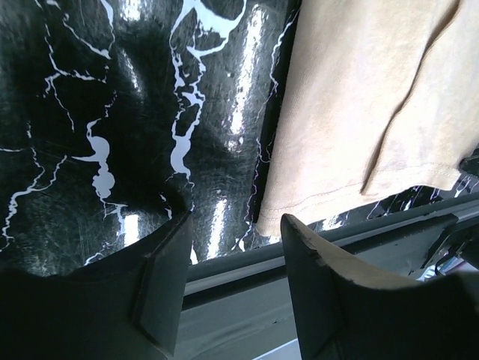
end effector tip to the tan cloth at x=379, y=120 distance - 0.11 m.
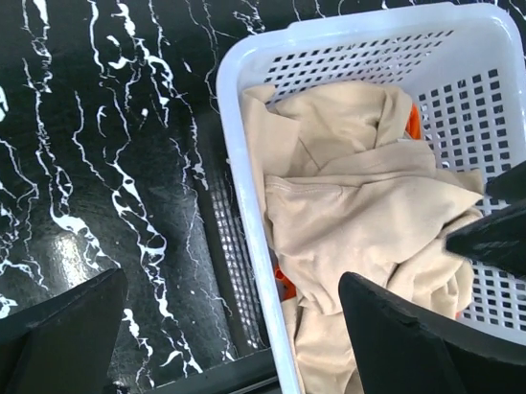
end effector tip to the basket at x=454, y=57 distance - 0.32 m.
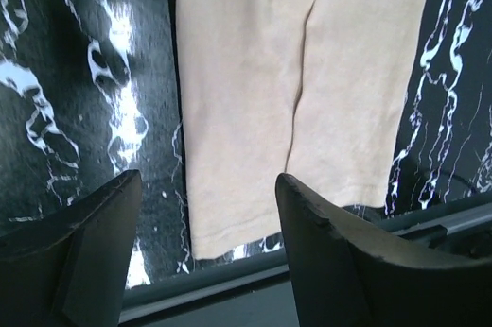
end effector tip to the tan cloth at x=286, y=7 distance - 0.16 m.
